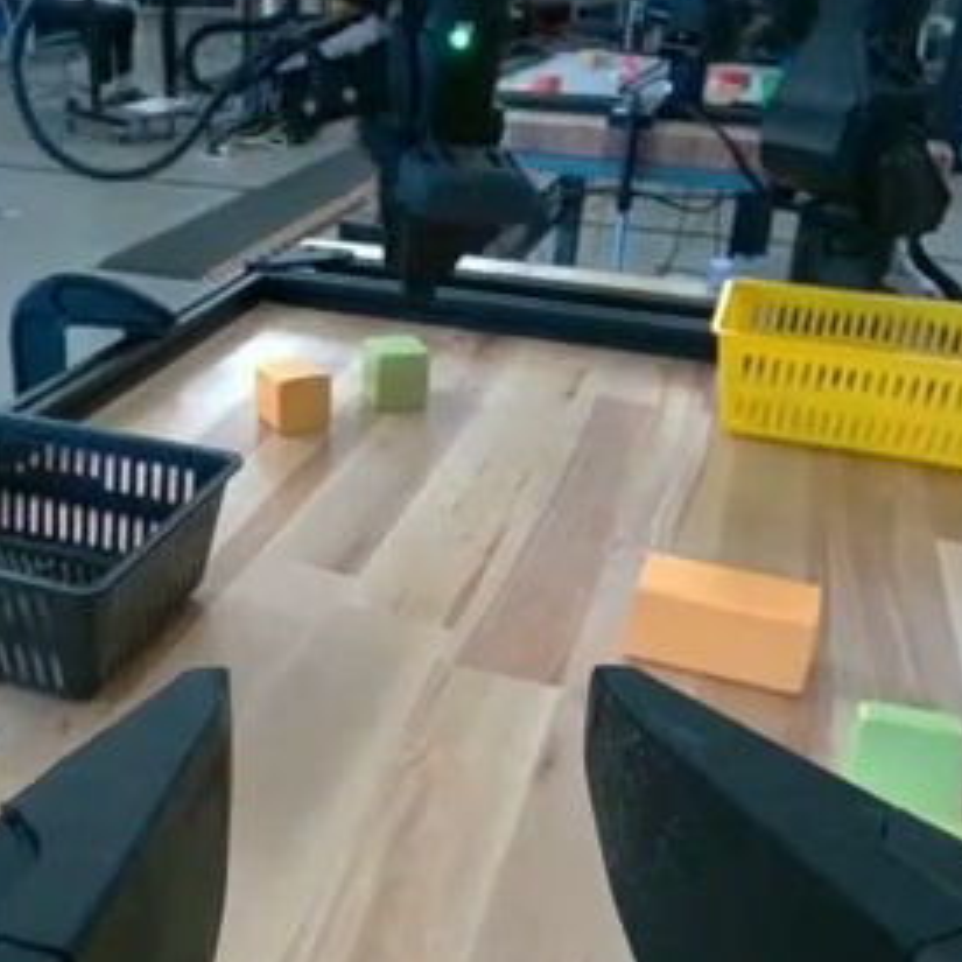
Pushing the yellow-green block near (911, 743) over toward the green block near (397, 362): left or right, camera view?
left

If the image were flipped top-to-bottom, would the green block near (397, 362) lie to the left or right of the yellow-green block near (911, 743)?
left

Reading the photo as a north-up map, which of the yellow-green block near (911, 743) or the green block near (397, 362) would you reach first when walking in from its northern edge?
the green block

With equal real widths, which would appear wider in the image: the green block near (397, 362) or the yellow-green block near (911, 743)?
the yellow-green block

